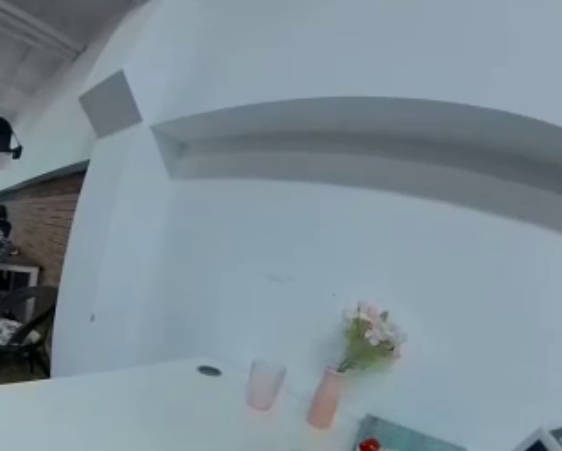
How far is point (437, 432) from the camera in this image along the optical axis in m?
0.427

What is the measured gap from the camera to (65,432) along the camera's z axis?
0.237 m

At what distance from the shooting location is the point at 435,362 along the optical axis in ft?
1.606

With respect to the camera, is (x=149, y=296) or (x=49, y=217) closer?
(x=149, y=296)

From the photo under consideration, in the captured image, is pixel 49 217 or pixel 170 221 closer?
pixel 170 221

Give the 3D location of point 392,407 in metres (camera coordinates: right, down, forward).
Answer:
(0.265, 0.399, 0.491)

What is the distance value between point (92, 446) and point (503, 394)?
77.1cm

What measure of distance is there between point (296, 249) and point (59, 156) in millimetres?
1888

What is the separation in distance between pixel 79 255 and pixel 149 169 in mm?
447

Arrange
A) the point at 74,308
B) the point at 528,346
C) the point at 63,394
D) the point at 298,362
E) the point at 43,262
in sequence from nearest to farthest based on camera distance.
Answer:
the point at 63,394, the point at 528,346, the point at 298,362, the point at 74,308, the point at 43,262

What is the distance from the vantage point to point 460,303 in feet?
1.677

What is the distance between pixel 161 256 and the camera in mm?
976

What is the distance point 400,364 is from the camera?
521 millimetres

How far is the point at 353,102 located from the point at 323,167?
7.67 inches

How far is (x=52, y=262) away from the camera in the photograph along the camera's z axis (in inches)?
62.66

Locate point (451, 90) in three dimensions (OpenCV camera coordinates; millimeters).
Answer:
(343, -301, 518)

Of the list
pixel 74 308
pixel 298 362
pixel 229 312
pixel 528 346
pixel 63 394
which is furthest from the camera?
pixel 74 308

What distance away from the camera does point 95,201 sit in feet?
3.241

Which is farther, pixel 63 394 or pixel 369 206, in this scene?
pixel 369 206

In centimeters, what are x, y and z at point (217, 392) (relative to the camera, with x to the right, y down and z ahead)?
(-14.5, 36.1, 50.5)

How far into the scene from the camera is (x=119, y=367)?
85.2cm

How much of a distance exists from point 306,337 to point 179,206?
679 mm

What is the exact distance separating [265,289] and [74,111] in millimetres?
2091
